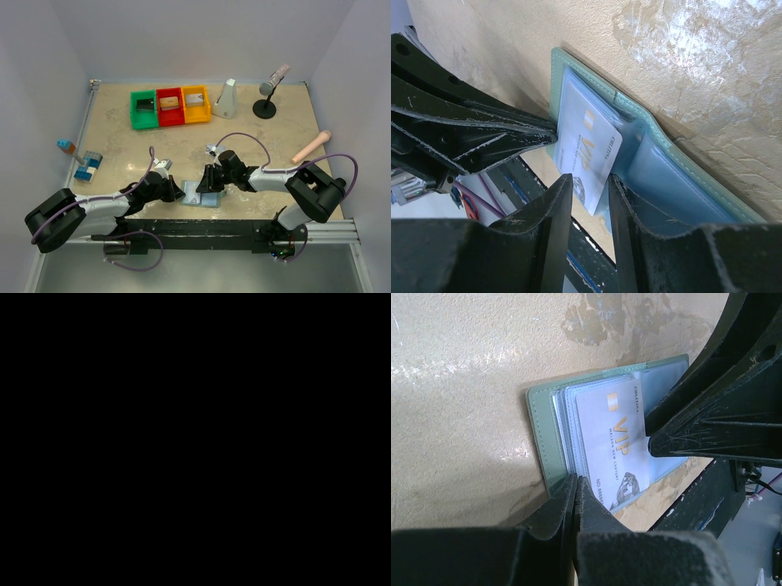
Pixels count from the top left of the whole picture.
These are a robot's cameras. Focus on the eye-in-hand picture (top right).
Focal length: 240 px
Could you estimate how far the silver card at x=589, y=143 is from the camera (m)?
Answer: ~0.149 m
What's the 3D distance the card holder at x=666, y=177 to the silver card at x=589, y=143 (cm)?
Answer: ~5.3 cm
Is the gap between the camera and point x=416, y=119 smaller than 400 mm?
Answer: Yes
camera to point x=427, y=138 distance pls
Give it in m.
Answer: ~0.162 m
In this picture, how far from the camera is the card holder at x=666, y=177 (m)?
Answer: ~0.114 m
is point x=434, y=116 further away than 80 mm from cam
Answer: Yes
